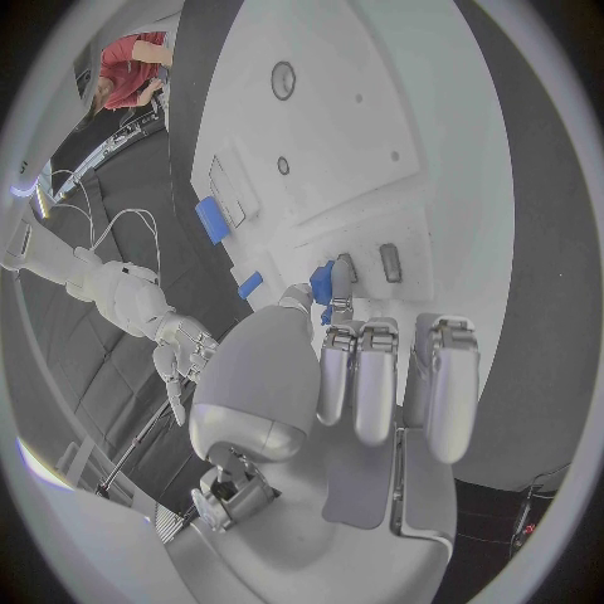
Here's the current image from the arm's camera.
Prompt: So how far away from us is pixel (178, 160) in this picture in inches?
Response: I'd estimate 10.3 inches.

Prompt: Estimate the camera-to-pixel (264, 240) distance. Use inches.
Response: Approximately 7.9 inches.

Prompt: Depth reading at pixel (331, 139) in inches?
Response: Depth: 3.2 inches.

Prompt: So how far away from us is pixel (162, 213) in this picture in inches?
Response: About 27.6 inches from the camera.

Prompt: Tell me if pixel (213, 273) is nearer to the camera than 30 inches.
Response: yes

